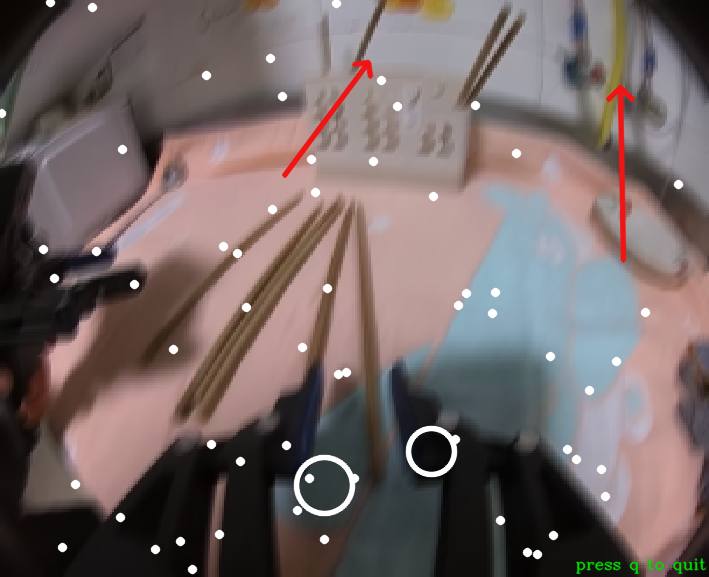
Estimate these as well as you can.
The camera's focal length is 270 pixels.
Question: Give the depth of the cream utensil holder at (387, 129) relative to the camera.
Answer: Roughly 25.4cm from the viewpoint.

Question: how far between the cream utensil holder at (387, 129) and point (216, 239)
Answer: About 21.9cm, straight-line.

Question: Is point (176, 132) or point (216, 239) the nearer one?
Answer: Point (216, 239), it seems.

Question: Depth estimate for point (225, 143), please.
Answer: Around 39.9cm.

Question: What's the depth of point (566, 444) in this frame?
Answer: Approximately 10.1cm.

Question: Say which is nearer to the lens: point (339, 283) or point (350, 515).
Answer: Going with point (350, 515).

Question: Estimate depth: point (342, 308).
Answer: Looks like 18.1cm.

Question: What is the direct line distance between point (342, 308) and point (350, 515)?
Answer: Best guess: 12.6cm.

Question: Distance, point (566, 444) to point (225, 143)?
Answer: roughly 59.3cm

